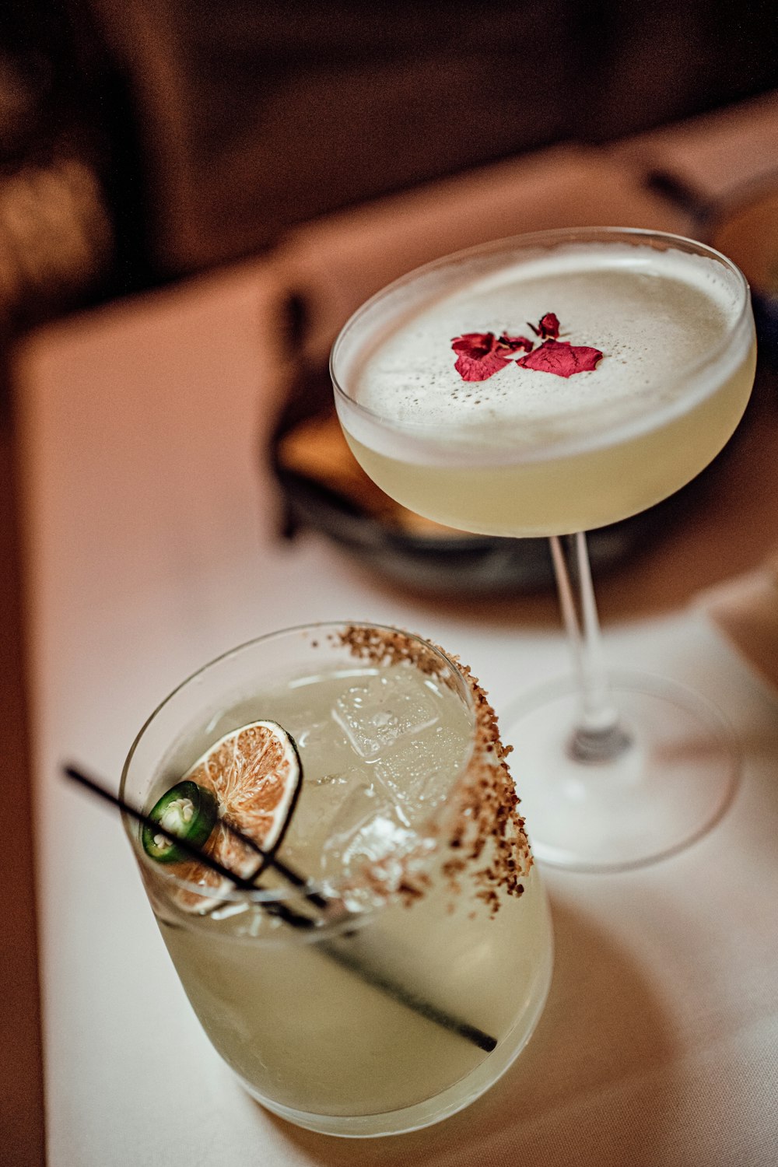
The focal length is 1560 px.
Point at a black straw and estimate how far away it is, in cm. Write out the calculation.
Position in the image: (294, 916)
Endpoints: (63, 765), (490, 1049)
Size in pixels = sqrt((490 - 63)**2 + (1049 - 765)**2) = 513 px
Physical size ~ 11.1 cm
Distance from the camera = focal length * physical size / size in pixels = 1560 * 11.1 / 513 = 33.8 cm
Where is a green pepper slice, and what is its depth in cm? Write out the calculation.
Position in the image: (180, 821)
Endpoints: (152, 858), (205, 789)
Size in pixels = sqrt((205 - 152)**2 + (858 - 789)**2) = 87 px
Physical size ~ 2.0 cm
Distance from the camera = focal length * physical size / size in pixels = 1560 * 2.0 / 87 = 35.9 cm
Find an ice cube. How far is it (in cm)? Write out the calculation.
Position in the image: (384, 712)
Endpoints: (341, 727), (430, 697)
Size in pixels = sqrt((430 - 341)**2 + (727 - 697)**2) = 94 px
Physical size ~ 2.4 cm
Distance from the camera = focal length * physical size / size in pixels = 1560 * 2.4 / 94 = 39.8 cm
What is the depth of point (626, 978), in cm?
39.8
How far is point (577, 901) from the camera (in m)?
0.42
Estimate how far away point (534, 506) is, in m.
0.38
